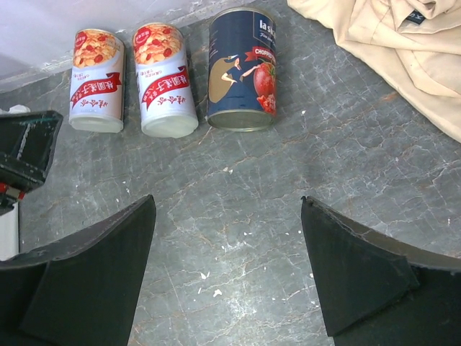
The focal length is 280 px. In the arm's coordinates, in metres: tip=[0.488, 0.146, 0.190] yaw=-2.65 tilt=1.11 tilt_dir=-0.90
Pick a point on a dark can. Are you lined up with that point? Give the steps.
Dark can: pixel (242, 32)
Going straight down, the gripper lands at: (280, 217)
Error right in the picture ≈ -0.018 m
Error up in the picture ≈ 0.178 m
Picture right, in the arm's axes = (cos(yaw), sin(yaw)) = (cos(-2.65), sin(-2.65)) = (-0.882, -0.472)
Picture up, in the arm's axes = (-sin(yaw), cos(yaw)) = (0.472, -0.882)
Move = error right · picture right + error up · picture up = -0.018 · (-0.882, -0.472) + 0.178 · (0.472, -0.882) = (0.100, -0.148) m
Goal = tip + move = (0.488, 0.146) + (0.100, -0.148) = (0.588, -0.002) m
Distance to move = √(0.100² + (-0.148)²) = 0.179 m
Lined up (within 0.02 m)? 0.179 ≥ 0.02, so no
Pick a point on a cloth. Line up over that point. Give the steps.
Cloth: pixel (416, 57)
Going straight down, the gripper lands at: (280, 217)
Error right in the picture ≈ 0.141 m
Error up in the picture ≈ 0.150 m
Picture right, in the arm's axes = (cos(yaw), sin(yaw)) = (cos(-2.65), sin(-2.65)) = (-0.882, -0.472)
Picture up, in the arm's axes = (-sin(yaw), cos(yaw)) = (0.472, -0.882)
Move = error right · picture right + error up · picture up = 0.141 · (-0.882, -0.472) + 0.150 · (0.472, -0.882) = (-0.054, -0.199) m
Goal = tip + move = (0.488, 0.146) + (-0.054, -0.199) = (0.434, -0.053) m
Distance to move = √((-0.054)² + (-0.199)²) = 0.206 m
Lined up to begin with (within 0.02 m)? 0.206 ≥ 0.02, so no
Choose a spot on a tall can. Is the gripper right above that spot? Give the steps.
Tall can: pixel (98, 68)
Going straight down, the gripper lands at: (280, 217)
Error right in the picture ≈ -0.211 m
Error up in the picture ≈ 0.184 m
Picture right, in the arm's axes = (cos(yaw), sin(yaw)) = (cos(-2.65), sin(-2.65)) = (-0.882, -0.472)
Picture up, in the arm's axes = (-sin(yaw), cos(yaw)) = (0.472, -0.882)
Move = error right · picture right + error up · picture up = -0.211 · (-0.882, -0.472) + 0.184 · (0.472, -0.882) = (0.273, -0.063) m
Goal = tip + move = (0.488, 0.146) + (0.273, -0.063) = (0.761, 0.083) m
Distance to move = √(0.273² + (-0.063)²) = 0.280 m
Lined up (within 0.02 m)? 0.280 ≥ 0.02, so no
